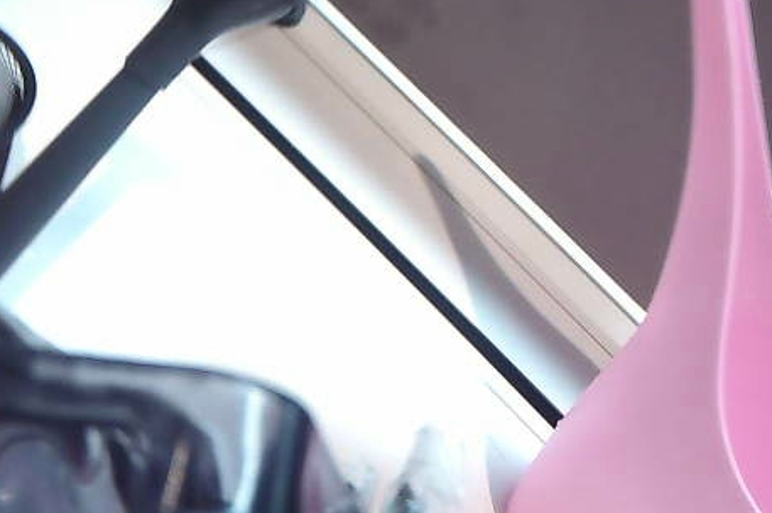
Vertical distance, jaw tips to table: 0.30 metres
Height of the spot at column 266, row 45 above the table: 0.00 metres
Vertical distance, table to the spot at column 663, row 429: 0.16 metres
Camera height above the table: 0.39 metres
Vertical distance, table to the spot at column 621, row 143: 0.11 metres
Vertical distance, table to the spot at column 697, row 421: 0.18 metres
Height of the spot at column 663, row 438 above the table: 0.16 metres
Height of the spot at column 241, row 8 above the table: 0.21 metres
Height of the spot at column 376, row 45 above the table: 0.02 metres
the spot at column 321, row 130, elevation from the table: 0.00 metres
